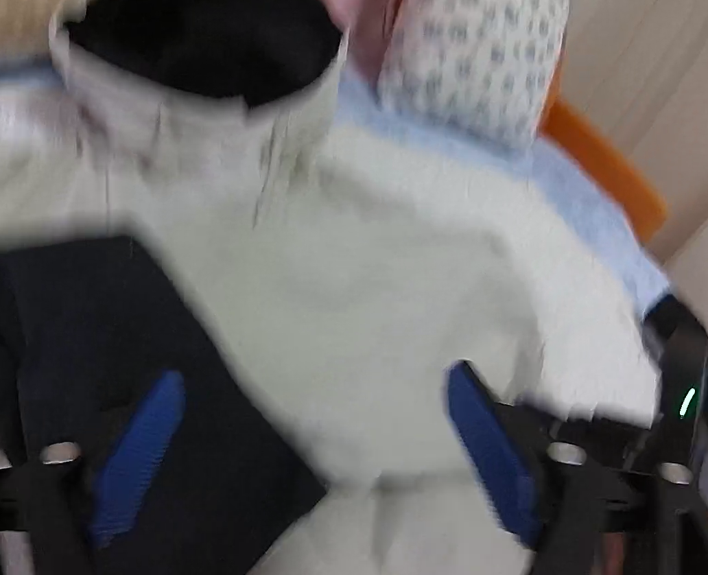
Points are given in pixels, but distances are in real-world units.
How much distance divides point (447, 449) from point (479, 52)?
0.657 m

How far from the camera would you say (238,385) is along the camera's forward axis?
0.174 m

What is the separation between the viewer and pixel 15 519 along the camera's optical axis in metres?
0.053

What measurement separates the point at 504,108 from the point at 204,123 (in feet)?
2.122

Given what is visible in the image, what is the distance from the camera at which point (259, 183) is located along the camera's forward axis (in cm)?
27.2

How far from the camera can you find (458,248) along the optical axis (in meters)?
0.363

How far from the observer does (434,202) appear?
0.478 meters

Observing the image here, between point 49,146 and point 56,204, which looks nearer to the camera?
point 56,204

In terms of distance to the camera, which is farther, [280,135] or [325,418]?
[280,135]

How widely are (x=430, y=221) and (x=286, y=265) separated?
16.8 centimetres

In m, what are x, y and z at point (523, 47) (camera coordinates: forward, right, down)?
(0.650, 0.326, -0.432)

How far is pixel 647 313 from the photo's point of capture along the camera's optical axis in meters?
0.504

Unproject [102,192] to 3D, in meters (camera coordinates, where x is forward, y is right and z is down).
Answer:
(0.218, -0.150, -0.056)

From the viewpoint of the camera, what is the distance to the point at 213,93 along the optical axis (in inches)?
13.21

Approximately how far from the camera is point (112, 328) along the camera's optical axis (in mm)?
150

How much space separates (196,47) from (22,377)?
0.332 m

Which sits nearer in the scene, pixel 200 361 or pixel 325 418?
pixel 200 361

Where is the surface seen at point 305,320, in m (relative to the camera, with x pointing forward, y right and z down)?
(0.238, -0.027, 0.019)

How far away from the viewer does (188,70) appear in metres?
0.327

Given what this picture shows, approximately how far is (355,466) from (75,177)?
0.235 m

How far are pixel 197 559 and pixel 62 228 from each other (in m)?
0.180

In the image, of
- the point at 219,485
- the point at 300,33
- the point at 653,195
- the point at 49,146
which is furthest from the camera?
the point at 653,195

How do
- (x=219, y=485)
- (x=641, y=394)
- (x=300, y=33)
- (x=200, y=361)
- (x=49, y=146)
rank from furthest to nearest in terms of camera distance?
1. (x=641, y=394)
2. (x=300, y=33)
3. (x=49, y=146)
4. (x=200, y=361)
5. (x=219, y=485)
